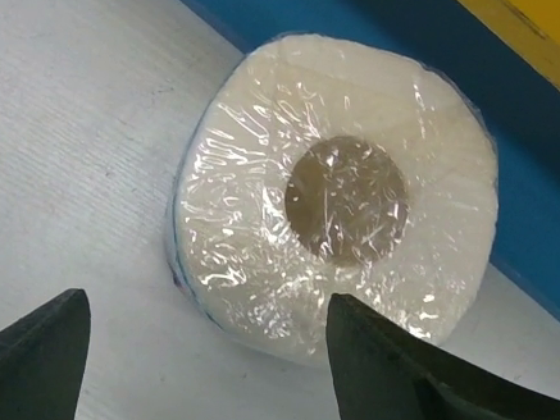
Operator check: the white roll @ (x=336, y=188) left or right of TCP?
right
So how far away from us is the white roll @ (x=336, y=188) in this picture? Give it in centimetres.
17.1
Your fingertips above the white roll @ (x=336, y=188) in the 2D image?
no
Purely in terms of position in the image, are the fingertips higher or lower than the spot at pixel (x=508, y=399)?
higher
